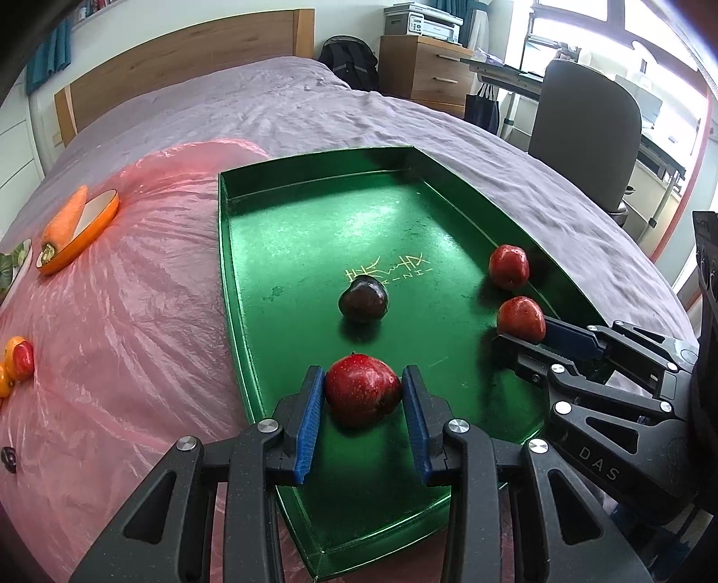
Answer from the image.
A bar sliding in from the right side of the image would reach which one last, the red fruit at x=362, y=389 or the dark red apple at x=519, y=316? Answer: the red fruit
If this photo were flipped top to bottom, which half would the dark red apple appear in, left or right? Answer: right
